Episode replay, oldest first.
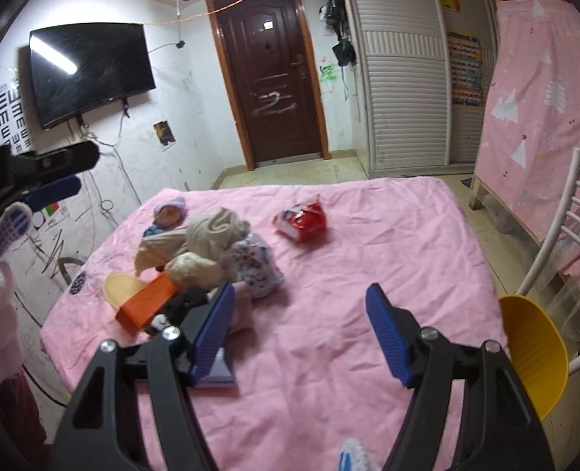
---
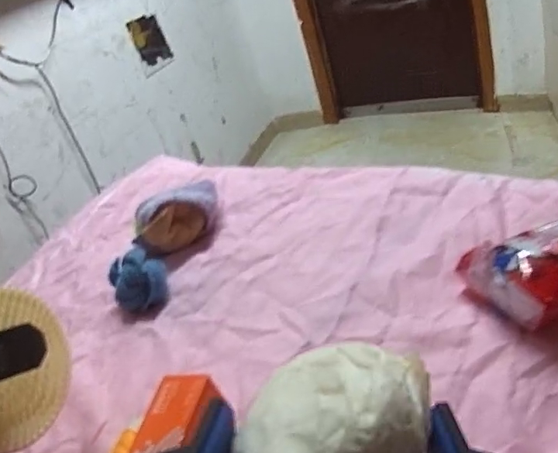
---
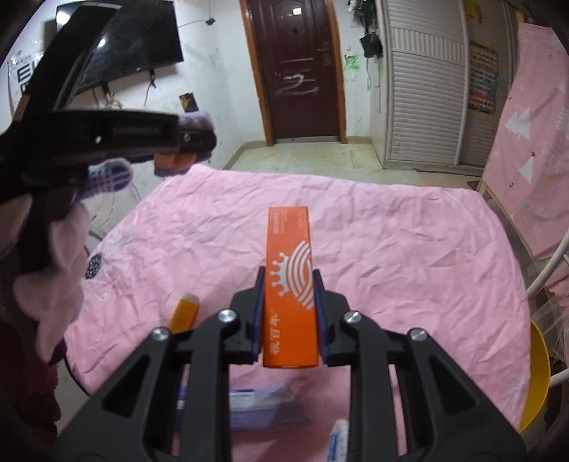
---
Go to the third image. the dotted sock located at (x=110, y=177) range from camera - 10.8 cm
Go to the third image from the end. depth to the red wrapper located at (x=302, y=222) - 24.3 cm
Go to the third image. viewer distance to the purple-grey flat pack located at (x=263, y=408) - 9.7 cm
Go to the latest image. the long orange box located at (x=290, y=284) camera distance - 10.2 cm
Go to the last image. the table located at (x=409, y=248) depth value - 19.8 cm
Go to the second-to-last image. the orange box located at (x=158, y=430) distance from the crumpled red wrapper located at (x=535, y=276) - 16.0 cm
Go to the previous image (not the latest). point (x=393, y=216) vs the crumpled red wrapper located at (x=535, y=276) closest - the crumpled red wrapper located at (x=535, y=276)
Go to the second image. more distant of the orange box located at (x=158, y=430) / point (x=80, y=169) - point (x=80, y=169)
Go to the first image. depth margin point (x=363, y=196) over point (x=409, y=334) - 22.2 cm
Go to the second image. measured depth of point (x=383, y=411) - 8.8 cm
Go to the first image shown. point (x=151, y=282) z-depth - 18.5 cm
